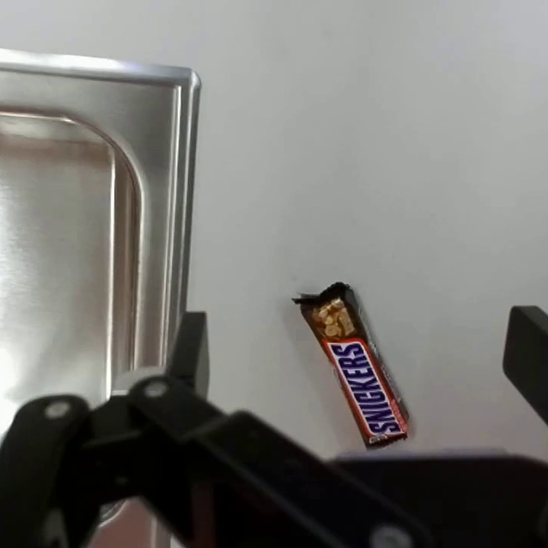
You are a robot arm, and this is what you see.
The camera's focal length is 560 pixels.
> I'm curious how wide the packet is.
Something like 3.0 cm.
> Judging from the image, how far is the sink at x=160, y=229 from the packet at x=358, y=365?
About 14.9 cm, straight-line.
